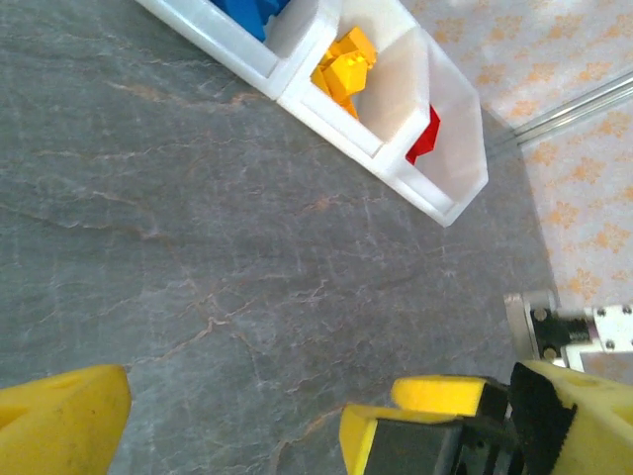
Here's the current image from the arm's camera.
Tell me if the surface at (410, 277) is beyond 70 cm from the camera.
No.
Which one is deeper in the image, the surface at (226, 40) or the surface at (30, 259)?
The surface at (226, 40).
What's the depth of the surface at (409, 243) in this frame?
42.5 cm.
Measured from the camera, is the surface at (488, 405) farther than the surface at (254, 82)?
No.
depth of the surface at (363, 278)
35.7 cm.
